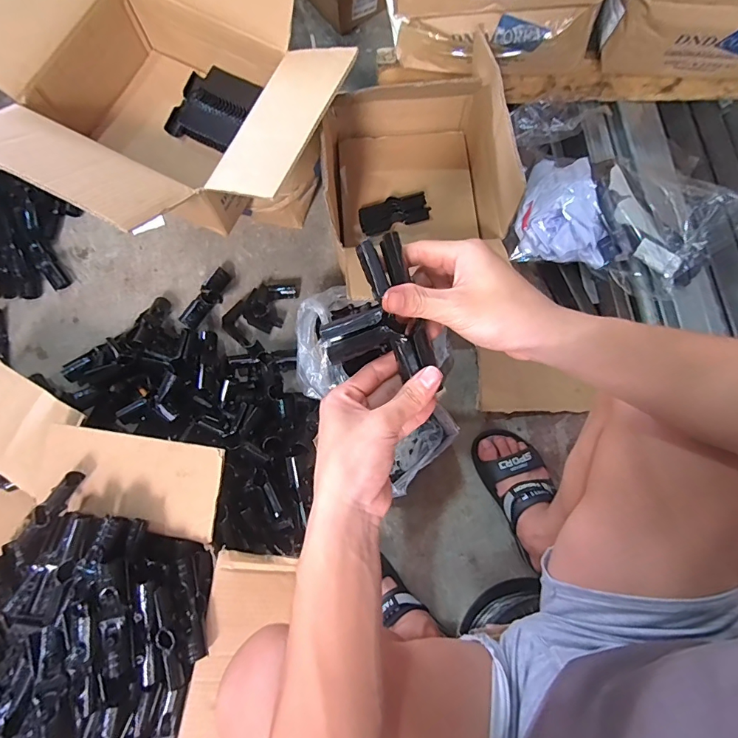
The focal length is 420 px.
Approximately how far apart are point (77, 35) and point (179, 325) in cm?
47.7

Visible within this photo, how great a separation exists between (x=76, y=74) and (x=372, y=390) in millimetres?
762

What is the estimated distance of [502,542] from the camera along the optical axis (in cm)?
74.2

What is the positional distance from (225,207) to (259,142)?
0.124 m

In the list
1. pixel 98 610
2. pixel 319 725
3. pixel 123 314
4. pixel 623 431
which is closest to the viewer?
pixel 319 725

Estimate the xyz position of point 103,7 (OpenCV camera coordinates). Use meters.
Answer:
(-0.424, -0.578, 0.677)

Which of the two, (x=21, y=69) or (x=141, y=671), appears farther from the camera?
(x=21, y=69)

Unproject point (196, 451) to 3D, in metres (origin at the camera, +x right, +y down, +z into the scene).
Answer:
(-0.250, 0.119, 0.616)

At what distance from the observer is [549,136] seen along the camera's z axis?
796mm

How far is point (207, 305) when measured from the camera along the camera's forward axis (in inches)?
31.34

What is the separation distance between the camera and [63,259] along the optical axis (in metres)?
0.864

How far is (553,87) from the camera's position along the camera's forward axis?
2.632ft

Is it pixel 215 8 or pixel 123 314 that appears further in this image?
pixel 123 314

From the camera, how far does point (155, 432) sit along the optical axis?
0.703 m

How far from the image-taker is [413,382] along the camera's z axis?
1.060 feet

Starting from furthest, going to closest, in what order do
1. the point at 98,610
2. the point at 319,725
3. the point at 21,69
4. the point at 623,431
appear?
1. the point at 21,69
2. the point at 98,610
3. the point at 623,431
4. the point at 319,725

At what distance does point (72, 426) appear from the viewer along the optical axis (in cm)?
62.1

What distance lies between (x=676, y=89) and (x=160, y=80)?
0.974 m

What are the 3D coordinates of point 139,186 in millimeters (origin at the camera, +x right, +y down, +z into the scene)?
(-304, -242, 563)

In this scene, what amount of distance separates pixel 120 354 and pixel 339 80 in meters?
0.580

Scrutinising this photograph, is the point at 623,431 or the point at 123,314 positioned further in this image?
the point at 123,314

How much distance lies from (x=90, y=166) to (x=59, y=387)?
44.1 centimetres

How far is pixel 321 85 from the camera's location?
1.941ft
